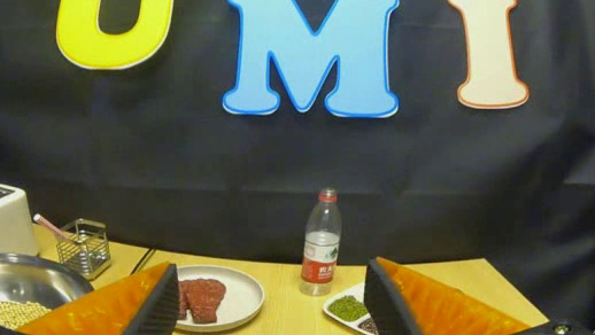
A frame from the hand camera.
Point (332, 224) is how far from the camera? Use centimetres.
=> 61.4 centimetres
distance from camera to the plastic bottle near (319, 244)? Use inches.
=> 24.2 inches
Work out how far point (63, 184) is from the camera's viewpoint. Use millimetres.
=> 726 millimetres
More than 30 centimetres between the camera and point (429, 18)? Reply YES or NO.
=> YES
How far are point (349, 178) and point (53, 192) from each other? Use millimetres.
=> 672 millimetres
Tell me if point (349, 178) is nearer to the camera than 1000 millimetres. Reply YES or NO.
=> YES
